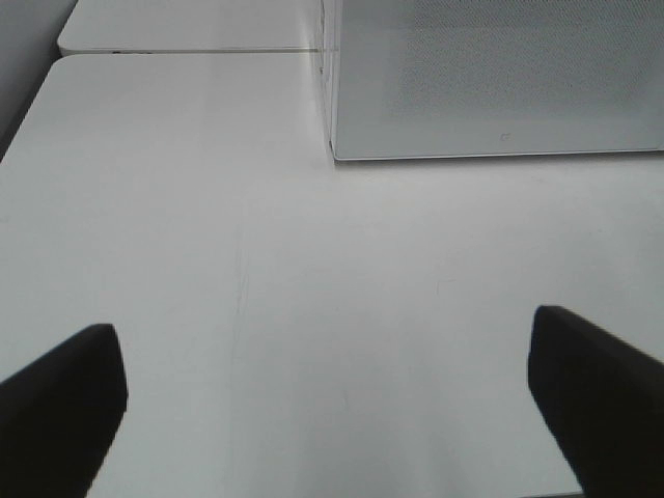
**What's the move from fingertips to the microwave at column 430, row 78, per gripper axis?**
right: 9.7 centimeters / up: 3.2 centimeters / forward: 38.6 centimeters

